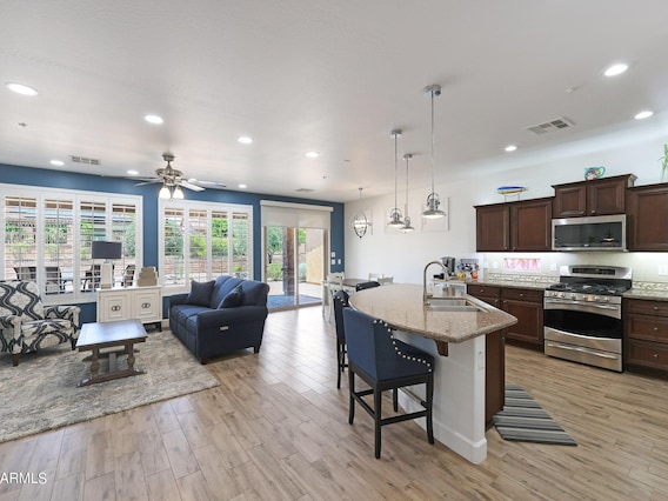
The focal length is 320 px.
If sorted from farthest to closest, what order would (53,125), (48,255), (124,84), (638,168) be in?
(48,255) → (638,168) → (53,125) → (124,84)

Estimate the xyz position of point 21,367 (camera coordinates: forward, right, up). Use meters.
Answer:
(3.95, -3.83, -1.44)

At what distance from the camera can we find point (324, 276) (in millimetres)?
8513

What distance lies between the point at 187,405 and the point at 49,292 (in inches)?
156

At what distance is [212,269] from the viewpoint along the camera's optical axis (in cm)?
668

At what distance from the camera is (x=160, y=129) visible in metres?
3.49

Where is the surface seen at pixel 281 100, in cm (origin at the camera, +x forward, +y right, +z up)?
(281, -46, 133)

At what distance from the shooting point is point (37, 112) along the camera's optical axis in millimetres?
3060

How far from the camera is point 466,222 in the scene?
5894mm

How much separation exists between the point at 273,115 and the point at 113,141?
2160 mm

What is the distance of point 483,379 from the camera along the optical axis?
7.22ft

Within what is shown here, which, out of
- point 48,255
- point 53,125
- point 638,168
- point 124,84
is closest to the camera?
point 124,84

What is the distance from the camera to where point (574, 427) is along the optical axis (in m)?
2.51

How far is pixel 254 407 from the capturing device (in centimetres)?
293

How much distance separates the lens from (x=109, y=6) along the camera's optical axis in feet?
5.64

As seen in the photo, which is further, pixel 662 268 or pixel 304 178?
pixel 304 178

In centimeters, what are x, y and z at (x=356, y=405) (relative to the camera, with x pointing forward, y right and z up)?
(297, 22, -146)

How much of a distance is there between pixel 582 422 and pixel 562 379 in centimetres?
97

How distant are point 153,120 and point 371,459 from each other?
3621mm

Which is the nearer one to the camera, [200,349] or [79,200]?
[200,349]

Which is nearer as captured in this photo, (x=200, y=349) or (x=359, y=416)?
(x=359, y=416)

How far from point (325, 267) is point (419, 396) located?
6036 millimetres

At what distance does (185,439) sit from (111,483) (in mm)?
522
